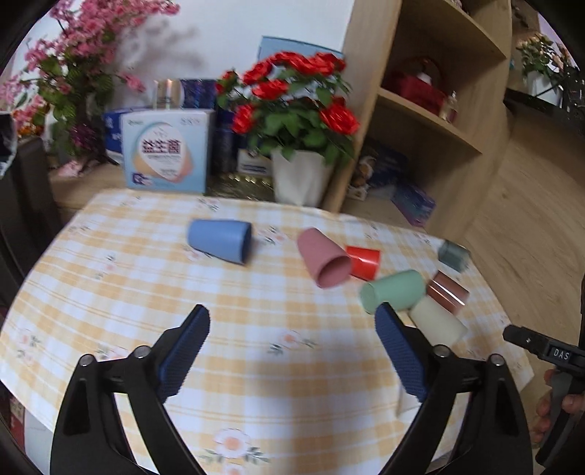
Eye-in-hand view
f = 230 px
Subtracting the camera distance of the blue cup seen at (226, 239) from that of the flowerpot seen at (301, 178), is the result negative or positive?
A: negative B: positive
B
If a grayscale depth render shows close things white and distant things black, which would be blacker, the flowerpot or the blue cup?
A: the blue cup B: the flowerpot
B
